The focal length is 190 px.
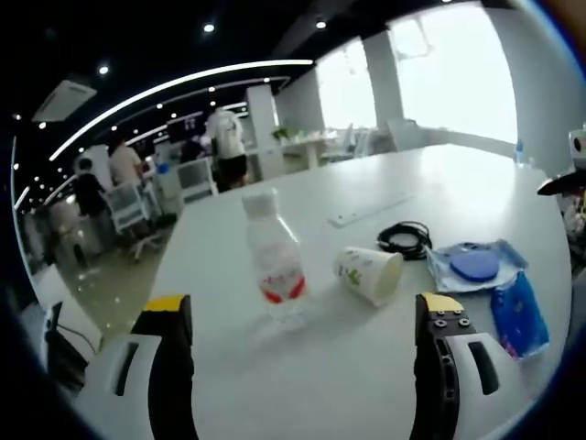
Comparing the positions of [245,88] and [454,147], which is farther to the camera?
[245,88]

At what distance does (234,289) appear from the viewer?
295 millimetres

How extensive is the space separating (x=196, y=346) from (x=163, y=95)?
5.262 m

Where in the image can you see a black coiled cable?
[405, 240]

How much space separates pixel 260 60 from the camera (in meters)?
3.177

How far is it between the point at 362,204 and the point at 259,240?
0.411m

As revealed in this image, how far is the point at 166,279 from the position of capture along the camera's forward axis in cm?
32.8

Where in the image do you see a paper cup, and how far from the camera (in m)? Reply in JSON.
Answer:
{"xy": [368, 273], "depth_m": 0.214}

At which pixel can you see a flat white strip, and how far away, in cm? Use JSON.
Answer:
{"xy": [366, 209], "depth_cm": 48.6}

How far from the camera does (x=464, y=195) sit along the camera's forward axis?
457 millimetres

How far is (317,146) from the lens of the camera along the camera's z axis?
11.436ft

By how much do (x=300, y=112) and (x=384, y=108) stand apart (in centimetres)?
289.9

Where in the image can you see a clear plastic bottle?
(275,266)

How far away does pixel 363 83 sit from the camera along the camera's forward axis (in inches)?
108.85

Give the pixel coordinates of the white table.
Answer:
(311, 385)

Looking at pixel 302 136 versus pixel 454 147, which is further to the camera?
pixel 302 136

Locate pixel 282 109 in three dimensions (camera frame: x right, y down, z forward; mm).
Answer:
(-613, -3428, 5685)

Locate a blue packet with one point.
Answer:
(517, 301)

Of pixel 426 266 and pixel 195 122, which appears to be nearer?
pixel 426 266

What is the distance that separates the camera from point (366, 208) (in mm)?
491

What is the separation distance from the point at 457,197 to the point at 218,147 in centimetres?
248.9

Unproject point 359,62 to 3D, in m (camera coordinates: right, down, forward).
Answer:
(1.049, -2.739, 2.607)

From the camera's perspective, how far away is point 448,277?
0.219 meters
